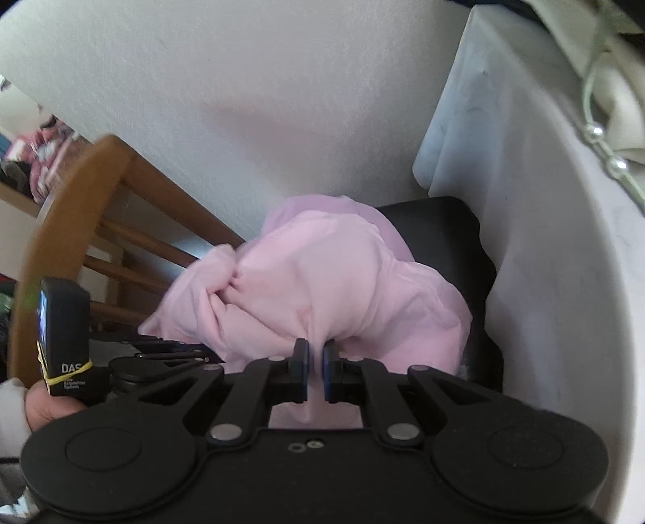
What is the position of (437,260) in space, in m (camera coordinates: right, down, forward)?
(0.162, -0.021, 0.372)

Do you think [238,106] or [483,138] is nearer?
[483,138]

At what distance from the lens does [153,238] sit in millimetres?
379

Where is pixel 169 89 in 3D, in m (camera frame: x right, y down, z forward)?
(-0.183, -0.235, 0.292)

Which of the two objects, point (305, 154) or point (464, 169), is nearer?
point (464, 169)

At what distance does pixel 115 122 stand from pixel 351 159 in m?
0.379

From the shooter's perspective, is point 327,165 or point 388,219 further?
point 327,165

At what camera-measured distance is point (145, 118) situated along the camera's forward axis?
32.4cm

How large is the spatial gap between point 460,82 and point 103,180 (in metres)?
0.392

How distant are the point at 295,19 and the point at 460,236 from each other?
341 millimetres

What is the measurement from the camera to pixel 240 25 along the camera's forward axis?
0.234m

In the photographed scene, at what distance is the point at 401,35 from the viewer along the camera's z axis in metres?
0.263

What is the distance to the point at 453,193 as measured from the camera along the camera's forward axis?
0.382 m

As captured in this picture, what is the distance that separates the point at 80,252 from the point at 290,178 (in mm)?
359

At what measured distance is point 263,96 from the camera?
33.7 centimetres

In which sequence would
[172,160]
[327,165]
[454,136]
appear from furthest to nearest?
[327,165] > [172,160] > [454,136]

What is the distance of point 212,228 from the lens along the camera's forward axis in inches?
17.80

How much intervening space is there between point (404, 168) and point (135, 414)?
54.3 cm

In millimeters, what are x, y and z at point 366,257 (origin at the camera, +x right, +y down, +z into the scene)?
(31, -11, 176)

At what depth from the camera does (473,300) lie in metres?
0.338

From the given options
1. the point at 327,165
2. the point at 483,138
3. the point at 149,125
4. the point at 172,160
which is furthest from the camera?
the point at 327,165

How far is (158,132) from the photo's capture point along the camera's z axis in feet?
1.158

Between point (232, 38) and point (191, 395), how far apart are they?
0.349 m
